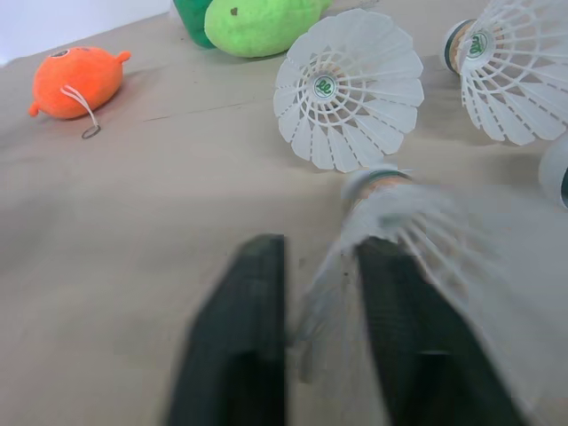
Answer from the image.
width of the shuttlecock at pixel (348, 97)? Answer: Close to 7.1 centimeters.
What distance is the shuttlecock at pixel (348, 97) from the camera at? Answer: I'd estimate 17.1 centimeters.
